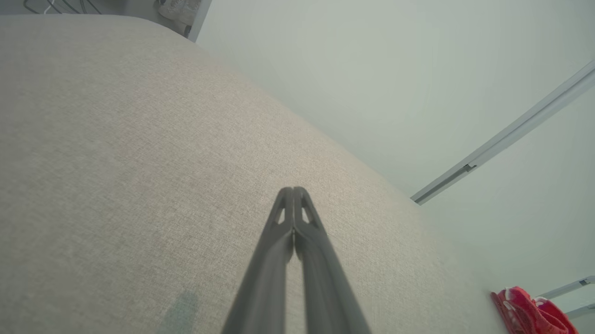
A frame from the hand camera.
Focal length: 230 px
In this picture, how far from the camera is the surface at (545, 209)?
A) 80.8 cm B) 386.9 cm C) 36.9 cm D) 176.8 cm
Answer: A)
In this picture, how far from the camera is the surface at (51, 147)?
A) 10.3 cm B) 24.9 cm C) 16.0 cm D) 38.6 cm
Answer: C)
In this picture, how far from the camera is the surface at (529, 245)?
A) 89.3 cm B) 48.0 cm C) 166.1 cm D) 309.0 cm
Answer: A)
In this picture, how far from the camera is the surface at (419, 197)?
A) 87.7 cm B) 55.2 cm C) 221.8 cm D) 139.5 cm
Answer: A)
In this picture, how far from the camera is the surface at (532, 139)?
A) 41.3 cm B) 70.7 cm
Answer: B)
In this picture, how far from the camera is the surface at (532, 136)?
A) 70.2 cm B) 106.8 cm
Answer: A)
